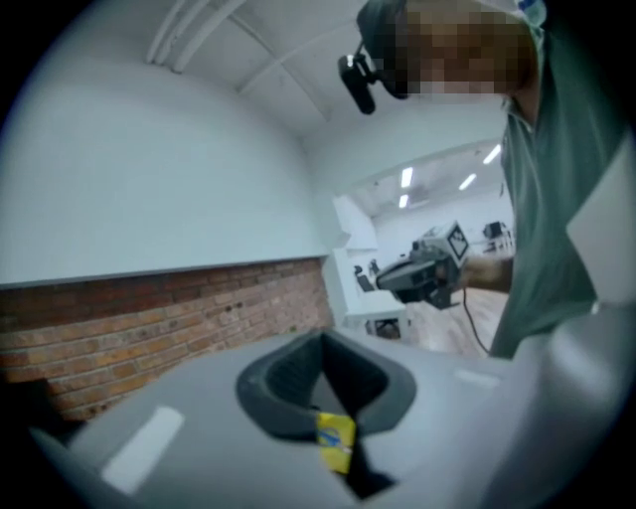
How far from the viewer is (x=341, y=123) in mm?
1543

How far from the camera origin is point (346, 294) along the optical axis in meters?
1.600

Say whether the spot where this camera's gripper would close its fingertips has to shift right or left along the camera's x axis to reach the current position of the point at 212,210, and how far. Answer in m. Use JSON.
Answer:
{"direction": "left", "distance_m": 0.524}

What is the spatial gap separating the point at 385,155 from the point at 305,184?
3.066 feet

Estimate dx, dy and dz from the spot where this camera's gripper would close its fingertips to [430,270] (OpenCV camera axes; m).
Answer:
(0.189, -0.026, 0.120)

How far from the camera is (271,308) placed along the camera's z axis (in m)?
0.951

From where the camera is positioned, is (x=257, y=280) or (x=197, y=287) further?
(x=257, y=280)

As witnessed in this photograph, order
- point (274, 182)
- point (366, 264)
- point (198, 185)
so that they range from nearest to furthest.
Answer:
point (198, 185), point (274, 182), point (366, 264)

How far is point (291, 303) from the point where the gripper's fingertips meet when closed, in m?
1.092

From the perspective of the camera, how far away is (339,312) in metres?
1.595

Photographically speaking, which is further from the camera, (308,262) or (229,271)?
(308,262)

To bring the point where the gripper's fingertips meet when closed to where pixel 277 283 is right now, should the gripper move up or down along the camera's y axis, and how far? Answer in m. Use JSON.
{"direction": "down", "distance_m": 0.153}

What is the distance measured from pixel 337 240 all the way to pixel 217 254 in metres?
1.212

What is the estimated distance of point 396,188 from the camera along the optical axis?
4213 mm

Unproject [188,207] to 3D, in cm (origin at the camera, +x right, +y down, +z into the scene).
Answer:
(-57.2, -21.1, 51.4)

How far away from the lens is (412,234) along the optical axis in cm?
552.6

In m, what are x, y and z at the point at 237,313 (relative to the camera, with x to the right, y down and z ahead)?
(-0.453, 0.319, 0.733)

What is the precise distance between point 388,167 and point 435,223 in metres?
5.325

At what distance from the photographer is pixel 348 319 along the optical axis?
143.3cm

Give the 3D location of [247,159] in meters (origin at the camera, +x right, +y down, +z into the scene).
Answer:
(-0.501, -0.674, 0.887)

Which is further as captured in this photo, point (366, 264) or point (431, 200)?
point (431, 200)

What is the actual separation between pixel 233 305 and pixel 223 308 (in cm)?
6.0

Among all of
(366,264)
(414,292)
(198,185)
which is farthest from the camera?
(366,264)

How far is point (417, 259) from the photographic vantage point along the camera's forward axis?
0.269m

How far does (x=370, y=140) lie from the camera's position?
1.422 m

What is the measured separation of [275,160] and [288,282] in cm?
107.6

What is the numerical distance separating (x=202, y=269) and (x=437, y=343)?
2.415 metres
